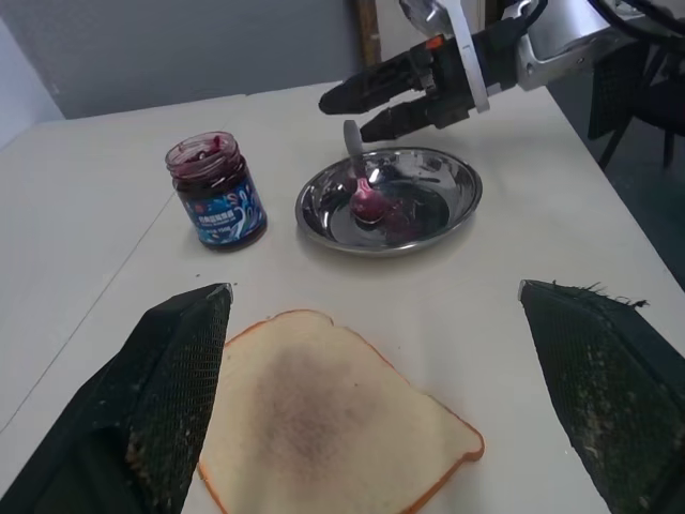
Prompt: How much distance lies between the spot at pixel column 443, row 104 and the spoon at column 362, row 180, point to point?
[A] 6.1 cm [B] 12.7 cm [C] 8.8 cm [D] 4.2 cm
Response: C

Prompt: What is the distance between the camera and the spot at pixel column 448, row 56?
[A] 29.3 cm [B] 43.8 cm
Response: A

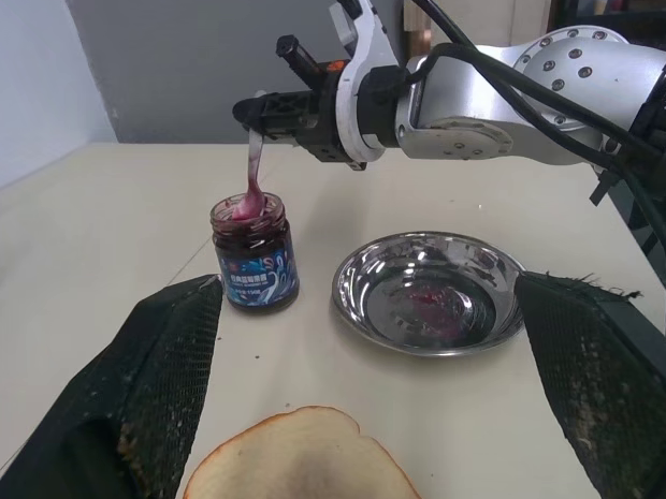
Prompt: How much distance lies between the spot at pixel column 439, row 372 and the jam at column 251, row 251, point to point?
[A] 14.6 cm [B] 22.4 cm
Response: A

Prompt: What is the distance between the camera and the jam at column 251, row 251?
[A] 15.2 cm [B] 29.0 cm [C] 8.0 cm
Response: B

